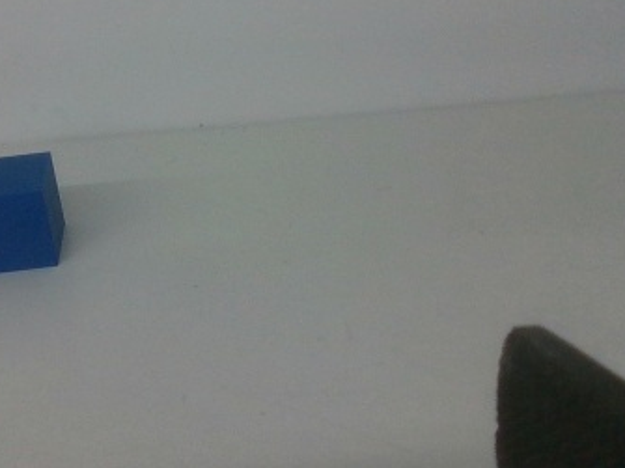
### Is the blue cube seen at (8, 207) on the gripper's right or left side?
Easy: left.

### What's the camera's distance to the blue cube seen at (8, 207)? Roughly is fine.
It's roughly 0.47 meters from the lens.

